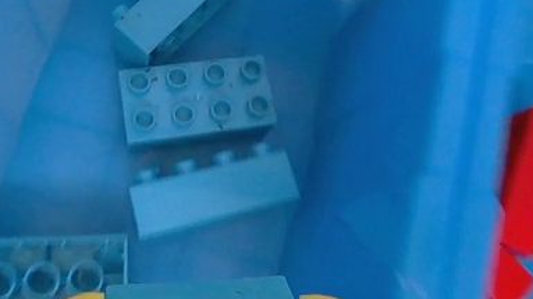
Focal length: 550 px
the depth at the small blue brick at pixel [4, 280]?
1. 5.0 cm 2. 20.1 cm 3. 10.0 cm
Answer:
2
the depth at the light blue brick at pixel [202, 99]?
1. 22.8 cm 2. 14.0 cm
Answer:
1
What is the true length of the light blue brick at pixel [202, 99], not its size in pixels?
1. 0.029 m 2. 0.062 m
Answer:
2
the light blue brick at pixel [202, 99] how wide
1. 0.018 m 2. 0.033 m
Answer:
2
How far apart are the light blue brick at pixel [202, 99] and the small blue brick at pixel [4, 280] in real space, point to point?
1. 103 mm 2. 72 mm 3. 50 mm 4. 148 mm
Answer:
1
